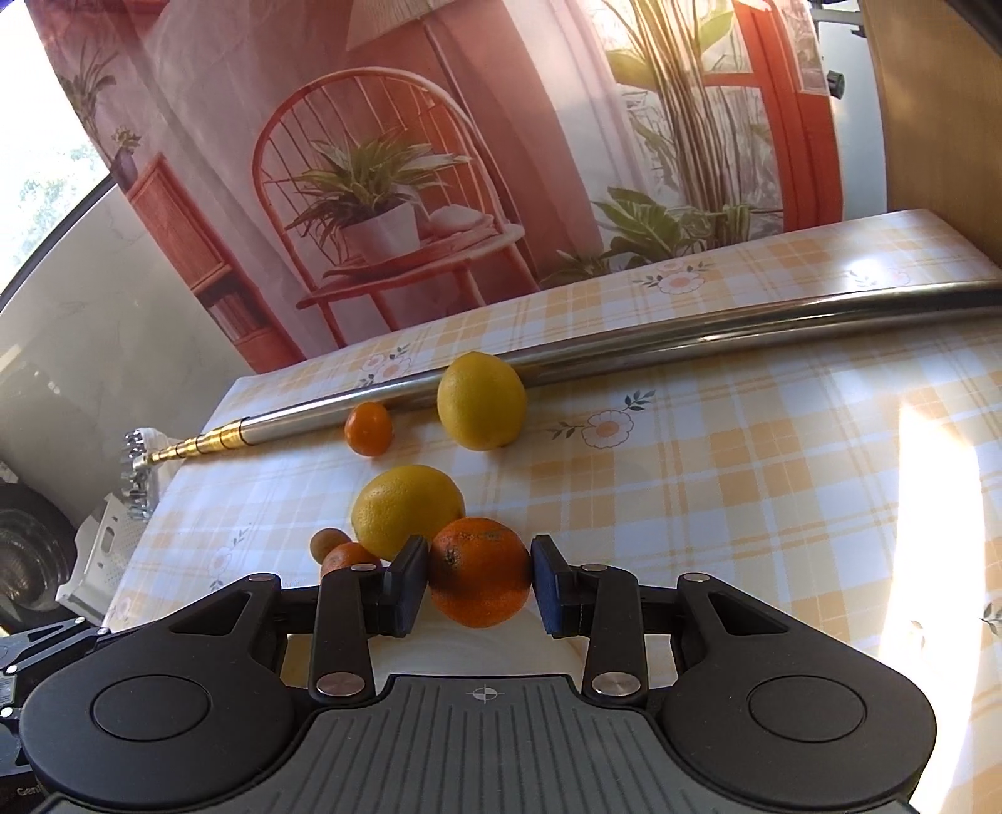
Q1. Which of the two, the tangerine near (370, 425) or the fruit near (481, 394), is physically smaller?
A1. tangerine

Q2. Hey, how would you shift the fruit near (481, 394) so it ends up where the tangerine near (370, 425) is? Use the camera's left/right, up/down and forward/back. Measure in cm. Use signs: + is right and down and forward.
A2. [-8.0, +1.6, +6.5]

